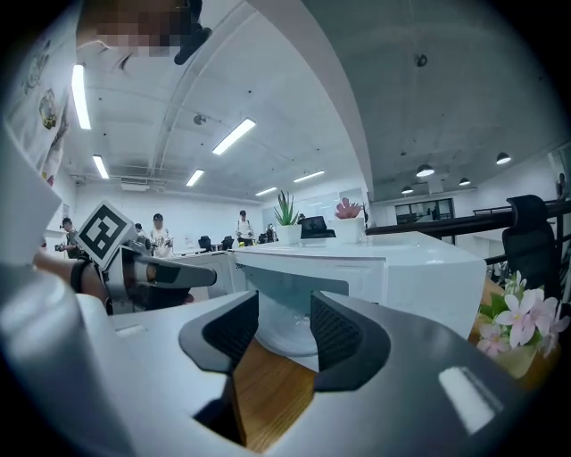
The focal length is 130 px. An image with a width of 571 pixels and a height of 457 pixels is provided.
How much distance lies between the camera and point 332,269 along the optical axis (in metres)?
0.166

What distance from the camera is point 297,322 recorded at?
311mm

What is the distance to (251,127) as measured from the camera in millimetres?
1927

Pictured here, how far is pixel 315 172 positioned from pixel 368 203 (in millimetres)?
2161

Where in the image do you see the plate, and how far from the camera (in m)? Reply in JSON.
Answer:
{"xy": [287, 337], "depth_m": 0.256}

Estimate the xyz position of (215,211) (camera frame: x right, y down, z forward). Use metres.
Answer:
(-2.931, -0.574, 5.281)

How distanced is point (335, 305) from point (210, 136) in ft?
12.444

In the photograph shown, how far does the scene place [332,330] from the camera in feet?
0.215

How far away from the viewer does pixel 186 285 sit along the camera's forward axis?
5.41 inches

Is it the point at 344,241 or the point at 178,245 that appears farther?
the point at 178,245

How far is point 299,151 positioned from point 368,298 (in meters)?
4.130

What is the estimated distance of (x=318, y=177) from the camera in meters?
4.890

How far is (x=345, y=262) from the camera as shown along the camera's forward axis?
15.4 centimetres

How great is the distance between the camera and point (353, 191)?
176.80 inches

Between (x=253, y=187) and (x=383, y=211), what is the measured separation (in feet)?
18.396

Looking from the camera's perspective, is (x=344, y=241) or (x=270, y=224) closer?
(x=344, y=241)

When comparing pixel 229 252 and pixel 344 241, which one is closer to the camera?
pixel 344 241

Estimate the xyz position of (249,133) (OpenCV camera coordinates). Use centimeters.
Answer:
(-83.9, -216.5, 274.4)
